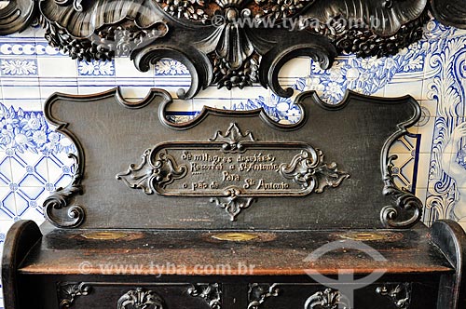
### Would you say the point at (85, 148) sits under 1 metre away from the camera?
no

### How far is the dark wood backrest from where the picture was taken? Measure in metres.
2.30 metres

### The dark wood backrest @ (232, 165) and the carved leaf motif @ (65, 201): distance? Measure in metres.
0.61 metres

